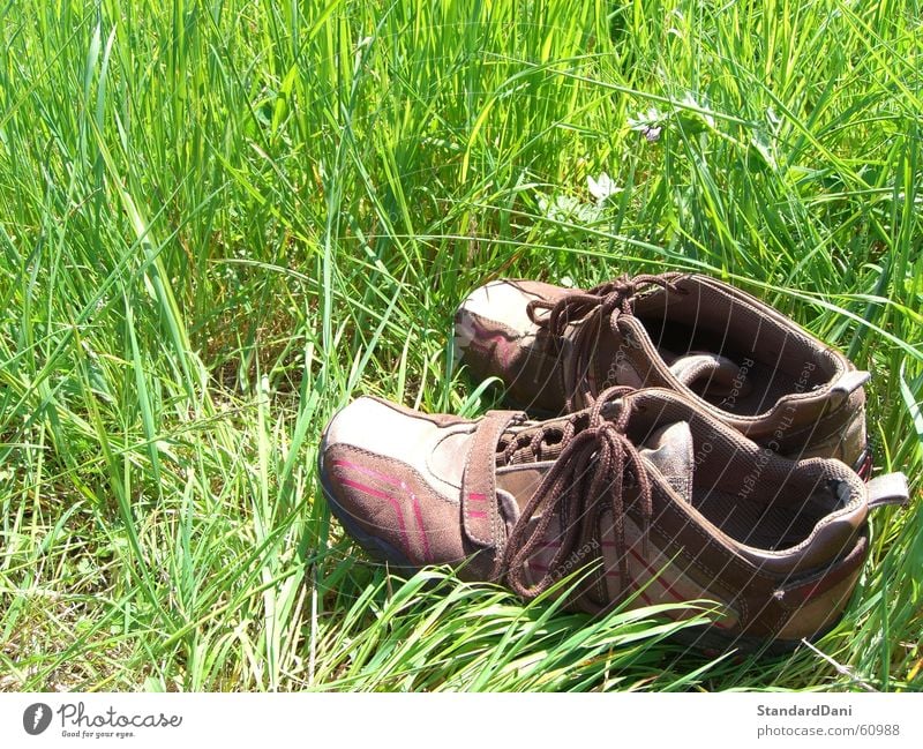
> Is the brown hiking shoe located at (609, 508)'s width bigger than 20 cm?
no
> Report the longest visible dimension of the brown hiking shoe located at (609, 508). Reply in plain English.
Estimated 27 cm.
> If I'm looking through this camera, how far away is the brown hiking shoe located at (609, 508)? Reply in plain English.
69 cm, roughly.
